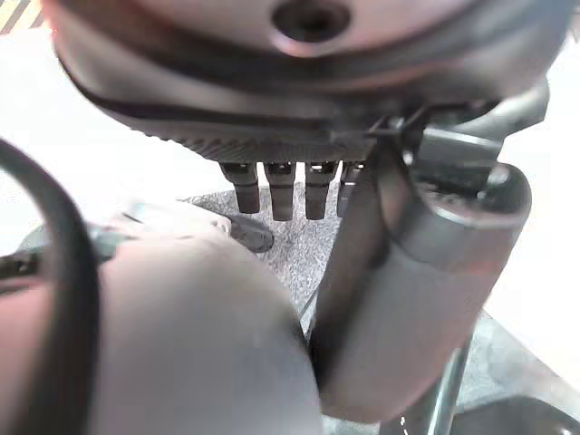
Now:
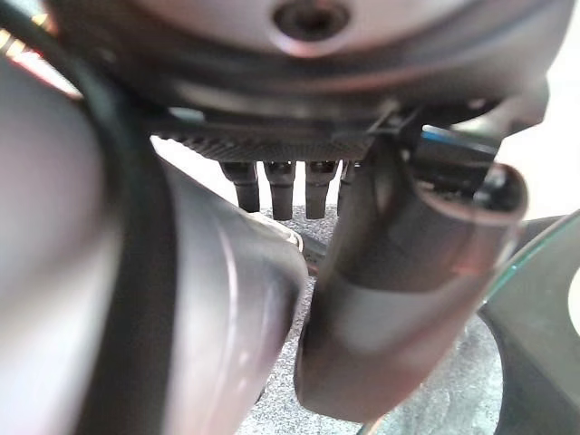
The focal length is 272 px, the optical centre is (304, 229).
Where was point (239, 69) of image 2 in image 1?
on the gripper
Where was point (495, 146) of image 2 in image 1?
on the gripper
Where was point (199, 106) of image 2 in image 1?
on the gripper
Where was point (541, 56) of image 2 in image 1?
on the gripper
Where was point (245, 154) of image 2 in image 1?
on the gripper
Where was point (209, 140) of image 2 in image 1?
on the gripper
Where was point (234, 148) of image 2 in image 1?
on the gripper
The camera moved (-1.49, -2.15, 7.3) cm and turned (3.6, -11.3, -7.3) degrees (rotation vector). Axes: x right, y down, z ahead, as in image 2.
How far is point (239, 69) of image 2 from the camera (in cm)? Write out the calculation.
Match in image 1: it moves with the camera, so can't triangulate
Depth ≈ 5.4 cm
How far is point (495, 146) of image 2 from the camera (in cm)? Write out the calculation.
Match in image 1: it moves with the camera, so can't triangulate
Depth ≈ 5.7 cm
